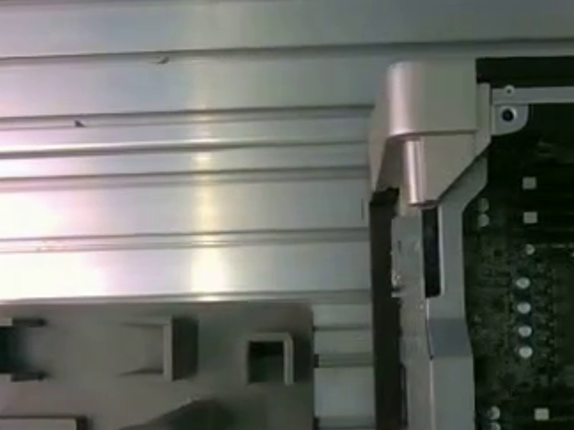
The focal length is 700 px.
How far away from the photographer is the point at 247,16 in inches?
18.73

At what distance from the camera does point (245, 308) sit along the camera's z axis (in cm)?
43.9

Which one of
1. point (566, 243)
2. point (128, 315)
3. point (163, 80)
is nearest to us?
point (566, 243)

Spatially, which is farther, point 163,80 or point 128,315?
point 163,80

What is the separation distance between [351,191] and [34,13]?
0.786ft

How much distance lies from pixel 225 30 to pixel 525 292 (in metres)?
0.254

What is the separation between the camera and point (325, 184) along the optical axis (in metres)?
0.453

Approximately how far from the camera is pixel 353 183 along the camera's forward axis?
17.80 inches

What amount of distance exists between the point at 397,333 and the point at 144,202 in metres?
0.182

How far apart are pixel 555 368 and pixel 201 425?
21.2cm

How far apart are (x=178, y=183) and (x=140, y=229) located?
38 millimetres

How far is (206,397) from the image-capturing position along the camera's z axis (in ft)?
1.417

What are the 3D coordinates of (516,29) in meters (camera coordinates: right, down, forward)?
(0.148, -0.119, 0.460)

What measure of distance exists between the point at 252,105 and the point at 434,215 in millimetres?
206

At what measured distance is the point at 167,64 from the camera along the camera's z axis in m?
0.475

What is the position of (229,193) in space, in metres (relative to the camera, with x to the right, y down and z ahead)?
(-0.036, -0.013, 0.458)

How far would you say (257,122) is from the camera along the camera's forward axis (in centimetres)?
46.4

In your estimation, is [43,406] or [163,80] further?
[163,80]

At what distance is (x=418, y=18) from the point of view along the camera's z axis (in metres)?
0.466

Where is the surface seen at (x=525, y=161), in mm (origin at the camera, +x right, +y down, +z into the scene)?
(142, -32, 417)

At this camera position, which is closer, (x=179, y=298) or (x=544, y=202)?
(x=544, y=202)

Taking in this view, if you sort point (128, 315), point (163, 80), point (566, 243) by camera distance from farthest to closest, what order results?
point (163, 80) > point (128, 315) > point (566, 243)

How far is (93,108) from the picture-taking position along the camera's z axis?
1.557 ft
